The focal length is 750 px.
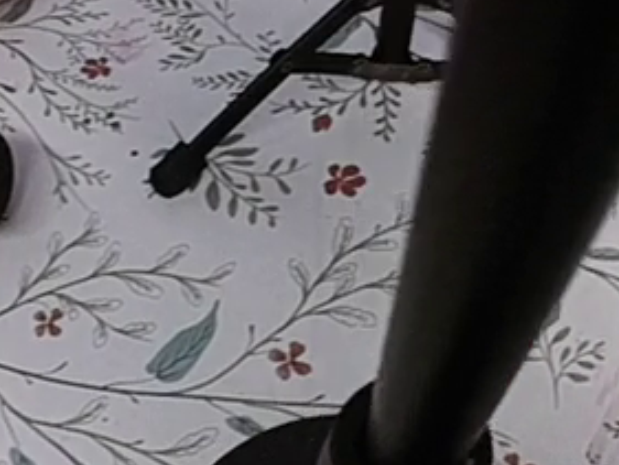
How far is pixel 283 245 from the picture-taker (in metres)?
0.276

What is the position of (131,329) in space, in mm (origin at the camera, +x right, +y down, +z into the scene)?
(-62, 33, 255)

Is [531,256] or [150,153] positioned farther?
[150,153]

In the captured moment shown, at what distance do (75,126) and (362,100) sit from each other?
12.3 cm

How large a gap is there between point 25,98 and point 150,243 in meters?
0.103

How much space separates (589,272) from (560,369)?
44mm

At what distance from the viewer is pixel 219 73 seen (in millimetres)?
326

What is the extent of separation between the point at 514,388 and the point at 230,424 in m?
0.096

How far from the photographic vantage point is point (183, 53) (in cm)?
33.4

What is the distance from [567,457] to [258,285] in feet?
0.400

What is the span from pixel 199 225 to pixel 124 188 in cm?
3.6

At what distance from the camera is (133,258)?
271 millimetres

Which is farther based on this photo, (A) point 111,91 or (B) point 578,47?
(A) point 111,91

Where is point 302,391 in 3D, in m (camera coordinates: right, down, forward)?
(-0.003, 0.052, 0.244)

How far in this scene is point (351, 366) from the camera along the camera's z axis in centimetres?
24.9

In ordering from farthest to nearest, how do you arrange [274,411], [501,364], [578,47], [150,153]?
[150,153], [274,411], [501,364], [578,47]

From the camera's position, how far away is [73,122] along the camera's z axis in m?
0.309

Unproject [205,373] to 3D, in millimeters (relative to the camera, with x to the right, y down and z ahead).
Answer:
(-35, 47, 246)

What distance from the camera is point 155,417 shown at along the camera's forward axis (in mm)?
238

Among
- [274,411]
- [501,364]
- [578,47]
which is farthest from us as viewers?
[274,411]

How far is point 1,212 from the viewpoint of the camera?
27.0 centimetres

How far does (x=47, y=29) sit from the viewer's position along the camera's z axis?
13.53 inches

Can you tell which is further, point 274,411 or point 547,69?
point 274,411
